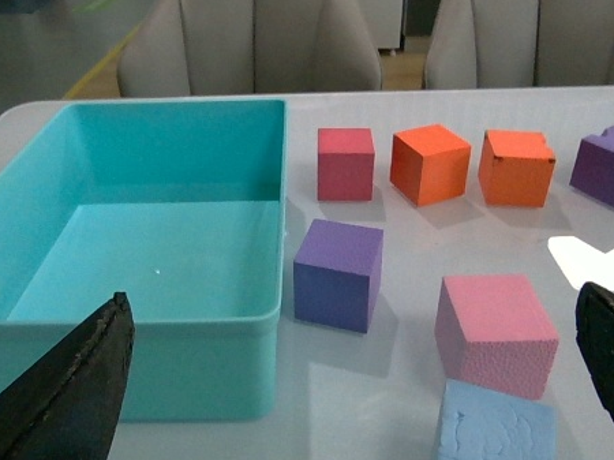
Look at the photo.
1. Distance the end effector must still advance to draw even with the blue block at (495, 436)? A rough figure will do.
Approx. 0.10 m
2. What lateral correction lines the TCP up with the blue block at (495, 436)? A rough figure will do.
0.10 m to the right
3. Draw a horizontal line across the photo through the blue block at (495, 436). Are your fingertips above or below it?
Above
